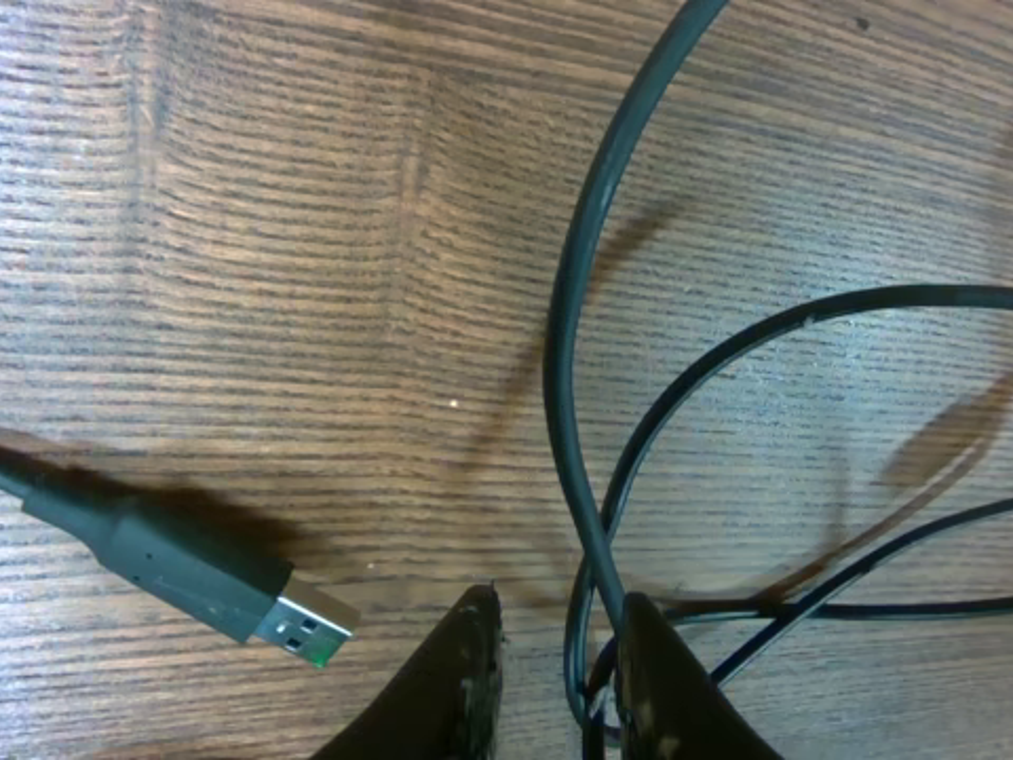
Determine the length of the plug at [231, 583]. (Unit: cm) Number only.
4.9
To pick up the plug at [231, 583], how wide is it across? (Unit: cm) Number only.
1.3
